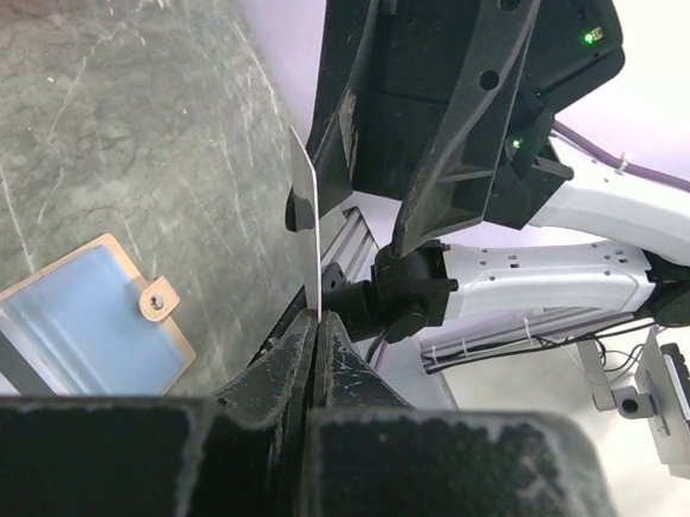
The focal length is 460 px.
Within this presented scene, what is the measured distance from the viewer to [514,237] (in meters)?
0.729

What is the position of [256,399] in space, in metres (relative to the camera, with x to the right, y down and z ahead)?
(-0.015, 0.024, 0.078)

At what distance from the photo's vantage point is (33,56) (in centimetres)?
29.8

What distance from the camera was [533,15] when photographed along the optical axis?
0.177 meters

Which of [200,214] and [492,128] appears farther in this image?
[200,214]

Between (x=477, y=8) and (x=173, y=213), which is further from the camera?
(x=173, y=213)

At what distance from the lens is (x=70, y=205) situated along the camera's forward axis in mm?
284

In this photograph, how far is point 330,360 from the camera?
0.100 meters

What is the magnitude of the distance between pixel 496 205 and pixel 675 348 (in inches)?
17.77

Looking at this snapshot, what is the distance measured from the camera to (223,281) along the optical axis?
39.5 cm

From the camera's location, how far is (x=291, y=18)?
2.217 ft

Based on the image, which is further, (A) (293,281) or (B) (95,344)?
(A) (293,281)

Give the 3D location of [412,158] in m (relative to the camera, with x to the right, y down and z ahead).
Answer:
(0.033, -0.048, 0.223)

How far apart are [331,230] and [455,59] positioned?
0.457 m

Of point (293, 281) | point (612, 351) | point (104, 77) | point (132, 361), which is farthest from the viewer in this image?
point (612, 351)

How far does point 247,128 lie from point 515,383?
25.54 inches

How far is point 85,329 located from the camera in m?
0.256

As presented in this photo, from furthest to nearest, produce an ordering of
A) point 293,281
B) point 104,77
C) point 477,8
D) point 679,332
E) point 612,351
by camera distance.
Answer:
1. point 612,351
2. point 679,332
3. point 293,281
4. point 104,77
5. point 477,8

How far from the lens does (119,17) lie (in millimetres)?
391

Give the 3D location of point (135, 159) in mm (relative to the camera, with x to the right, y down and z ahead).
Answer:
(-159, -75, 349)

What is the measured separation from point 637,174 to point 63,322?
0.422 meters

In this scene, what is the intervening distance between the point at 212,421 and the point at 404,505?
14 millimetres

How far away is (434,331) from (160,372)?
598mm
